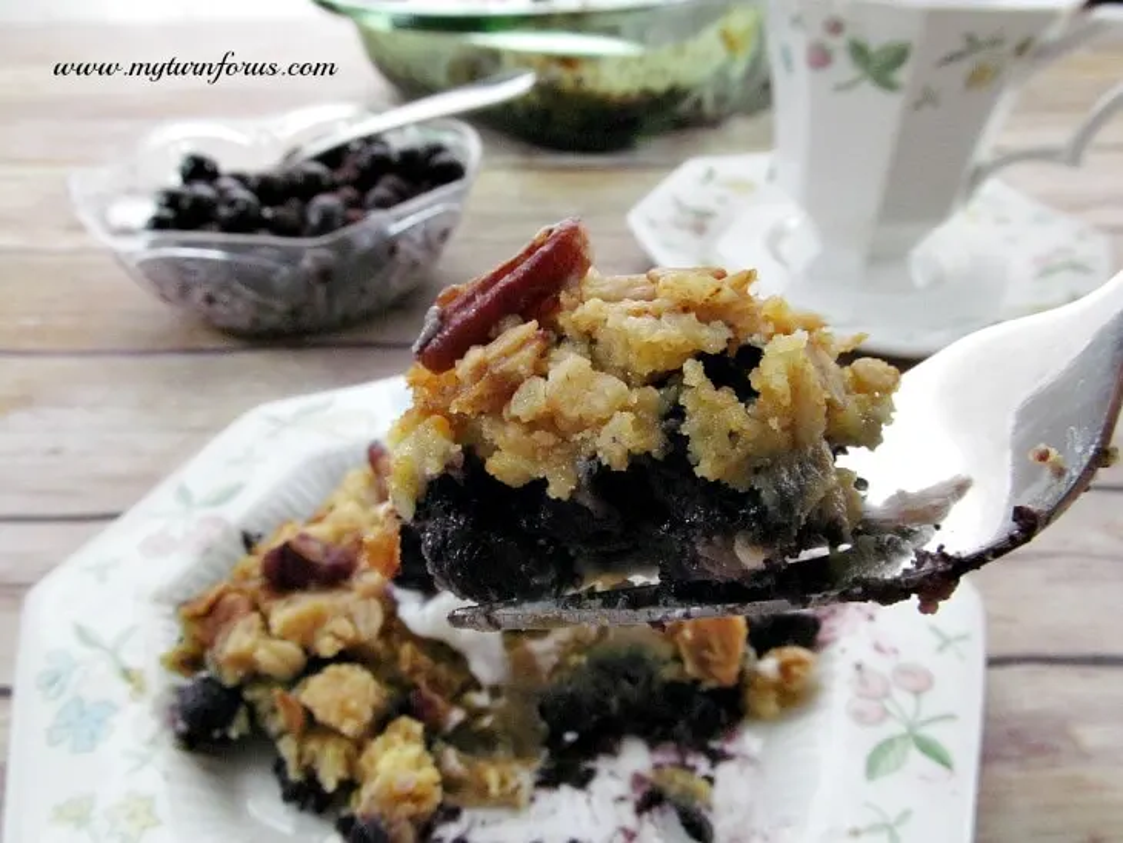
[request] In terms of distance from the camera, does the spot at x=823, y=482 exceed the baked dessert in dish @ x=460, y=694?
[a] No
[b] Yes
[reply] a
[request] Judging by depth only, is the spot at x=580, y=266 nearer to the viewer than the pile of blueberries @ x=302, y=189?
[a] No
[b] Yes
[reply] b
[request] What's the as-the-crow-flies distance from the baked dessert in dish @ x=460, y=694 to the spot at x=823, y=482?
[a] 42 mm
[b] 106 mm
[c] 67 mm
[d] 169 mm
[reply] b
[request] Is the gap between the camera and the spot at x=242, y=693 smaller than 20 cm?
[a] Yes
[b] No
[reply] b
